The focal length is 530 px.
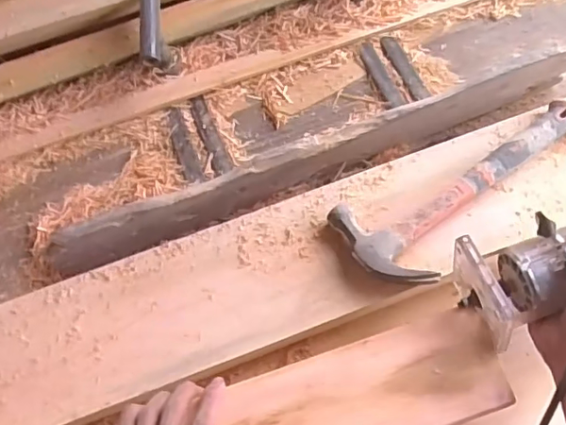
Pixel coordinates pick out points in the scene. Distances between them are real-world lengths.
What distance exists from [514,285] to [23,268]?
1.861 ft

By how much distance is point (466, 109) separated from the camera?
26.42 inches

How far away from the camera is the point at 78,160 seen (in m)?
0.734

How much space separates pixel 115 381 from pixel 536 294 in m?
0.424

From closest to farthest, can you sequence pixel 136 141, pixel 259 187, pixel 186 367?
pixel 186 367, pixel 259 187, pixel 136 141

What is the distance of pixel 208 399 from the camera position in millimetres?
469

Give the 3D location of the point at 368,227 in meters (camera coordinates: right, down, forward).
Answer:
(0.098, 0.017, 0.604)

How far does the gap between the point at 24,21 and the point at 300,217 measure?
448 millimetres

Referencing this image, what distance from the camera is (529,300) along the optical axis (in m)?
0.462

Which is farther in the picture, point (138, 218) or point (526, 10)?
point (526, 10)

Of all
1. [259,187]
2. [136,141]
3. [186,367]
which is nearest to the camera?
[186,367]

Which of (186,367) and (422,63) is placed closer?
(186,367)

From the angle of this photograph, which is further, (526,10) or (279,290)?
(526,10)

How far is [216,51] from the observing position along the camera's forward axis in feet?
2.532

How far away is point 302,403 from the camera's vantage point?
0.473m

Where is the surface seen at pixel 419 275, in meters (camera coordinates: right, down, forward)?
(0.145, 0.067, 0.557)

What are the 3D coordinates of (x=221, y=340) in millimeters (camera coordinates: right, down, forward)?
(-65, 136, 568)

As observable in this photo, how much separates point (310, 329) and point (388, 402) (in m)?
0.116

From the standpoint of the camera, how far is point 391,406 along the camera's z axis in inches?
18.23

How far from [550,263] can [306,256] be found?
251mm

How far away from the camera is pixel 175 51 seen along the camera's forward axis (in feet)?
2.514

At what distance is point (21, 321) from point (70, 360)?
0.249ft

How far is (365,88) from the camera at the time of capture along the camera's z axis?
0.743 metres
